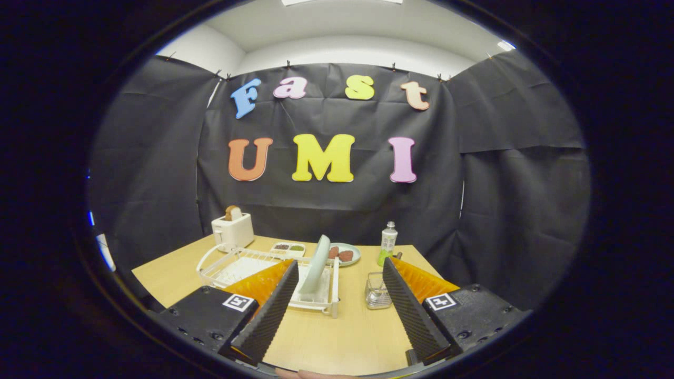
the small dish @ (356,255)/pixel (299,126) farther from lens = pixel (299,126)
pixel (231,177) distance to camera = 907 mm
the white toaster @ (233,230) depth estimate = 603 mm
